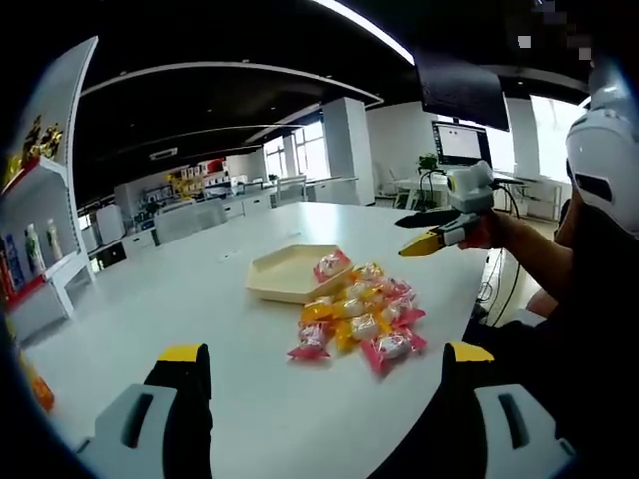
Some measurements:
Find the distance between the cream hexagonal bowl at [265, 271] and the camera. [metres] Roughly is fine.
0.44 m
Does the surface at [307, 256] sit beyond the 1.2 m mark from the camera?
no
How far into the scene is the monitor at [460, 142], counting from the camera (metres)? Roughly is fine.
0.77 m
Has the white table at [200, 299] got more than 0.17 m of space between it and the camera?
yes
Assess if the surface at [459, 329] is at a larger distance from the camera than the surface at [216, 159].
no
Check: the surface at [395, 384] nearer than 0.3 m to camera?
yes
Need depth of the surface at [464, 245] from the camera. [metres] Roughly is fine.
0.31 m
